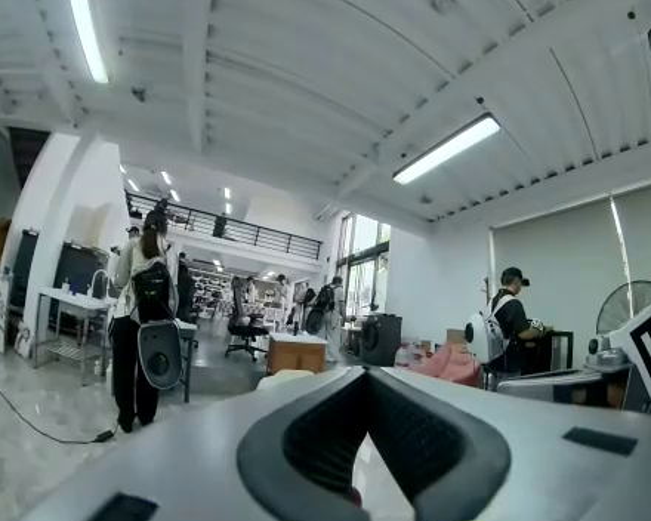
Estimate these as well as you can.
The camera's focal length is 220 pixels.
The camera sees the spot at pixel (305, 157) at a depth of 273 cm.
The camera sees the spot at pixel (452, 160) at a depth of 222 cm.
The camera sees the spot at pixel (298, 55) at a depth of 141 cm.
